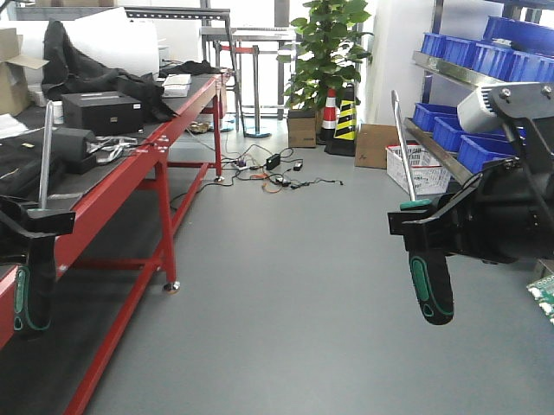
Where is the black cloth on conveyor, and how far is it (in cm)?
(68, 65), 219.4 cm
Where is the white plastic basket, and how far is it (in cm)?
(429, 175), 311.4 cm
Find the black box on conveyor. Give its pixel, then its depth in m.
(106, 112), 1.648 m
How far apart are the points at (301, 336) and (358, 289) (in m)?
0.430
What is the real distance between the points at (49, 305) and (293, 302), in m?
1.718
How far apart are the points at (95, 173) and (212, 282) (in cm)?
95.9
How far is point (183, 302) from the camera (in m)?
2.000
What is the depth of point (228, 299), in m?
2.013
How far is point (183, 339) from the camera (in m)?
1.809
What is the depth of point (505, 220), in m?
0.280
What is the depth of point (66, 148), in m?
1.366
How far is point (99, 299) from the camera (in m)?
2.073
